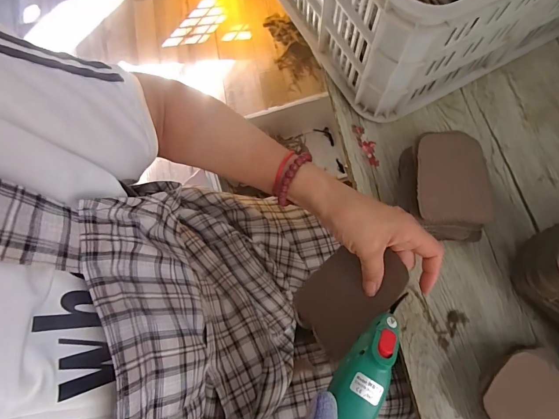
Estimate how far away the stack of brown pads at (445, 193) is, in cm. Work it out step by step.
Endpoints: (444, 131), (444, 241)
True span ~ 13.8 cm
Span in pixels = 241 - 131 = 110 px
Focal length ~ 350 px
Depth = focal length * true span / span in pixels = 350 * 13.8 / 110 = 43.9 cm
